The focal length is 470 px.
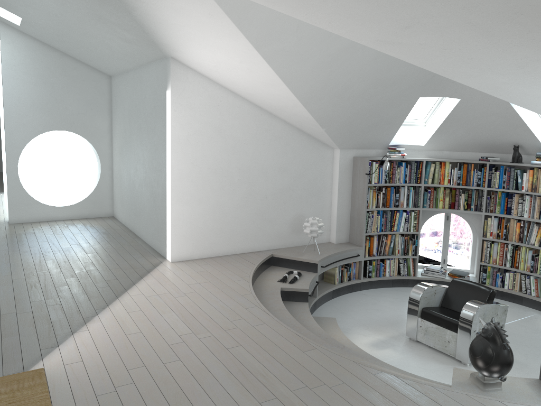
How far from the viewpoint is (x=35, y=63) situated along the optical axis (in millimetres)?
7962

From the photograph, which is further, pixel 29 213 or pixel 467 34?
pixel 29 213

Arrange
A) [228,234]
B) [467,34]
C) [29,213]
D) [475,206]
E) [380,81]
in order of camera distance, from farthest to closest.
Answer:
1. [29,213]
2. [475,206]
3. [228,234]
4. [380,81]
5. [467,34]

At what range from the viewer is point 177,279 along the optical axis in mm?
5454

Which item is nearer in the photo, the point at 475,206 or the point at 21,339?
the point at 21,339

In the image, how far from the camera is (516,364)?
509 cm

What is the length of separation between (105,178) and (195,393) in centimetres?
640

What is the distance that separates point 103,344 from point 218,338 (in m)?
0.94

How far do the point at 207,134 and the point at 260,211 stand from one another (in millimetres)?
1365

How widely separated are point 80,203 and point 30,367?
5582 millimetres

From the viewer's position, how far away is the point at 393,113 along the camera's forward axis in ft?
21.2

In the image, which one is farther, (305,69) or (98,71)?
(98,71)

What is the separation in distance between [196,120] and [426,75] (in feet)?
9.58

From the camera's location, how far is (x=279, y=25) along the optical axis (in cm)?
418

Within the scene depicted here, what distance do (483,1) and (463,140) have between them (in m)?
5.04

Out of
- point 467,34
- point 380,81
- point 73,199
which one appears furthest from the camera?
point 73,199

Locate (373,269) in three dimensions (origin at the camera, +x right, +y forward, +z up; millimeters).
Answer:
(1618, 7335, -1267)

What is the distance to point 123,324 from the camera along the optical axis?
4195 millimetres

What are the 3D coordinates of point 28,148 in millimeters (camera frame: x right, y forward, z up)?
(-5995, 11614, 1008)

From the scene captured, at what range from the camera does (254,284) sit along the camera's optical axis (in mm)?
5880

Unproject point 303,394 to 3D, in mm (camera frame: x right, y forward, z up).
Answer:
(225, 3187, -1395)

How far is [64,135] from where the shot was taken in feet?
39.3

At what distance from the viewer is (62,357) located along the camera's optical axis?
11.8ft
